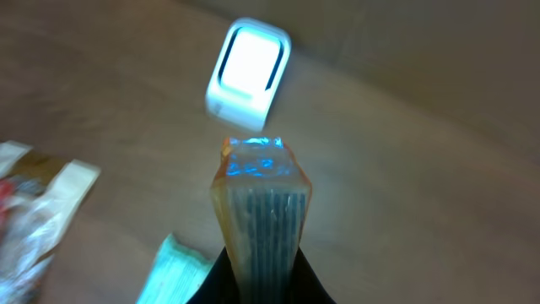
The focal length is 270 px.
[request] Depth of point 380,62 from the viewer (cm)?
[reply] 41.5cm
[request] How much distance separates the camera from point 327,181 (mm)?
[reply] 404mm
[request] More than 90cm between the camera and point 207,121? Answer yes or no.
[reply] No
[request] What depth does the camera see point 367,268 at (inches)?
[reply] 14.8in
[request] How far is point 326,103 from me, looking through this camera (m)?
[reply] 0.433m
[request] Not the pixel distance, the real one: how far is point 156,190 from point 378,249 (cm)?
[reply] 32.7cm
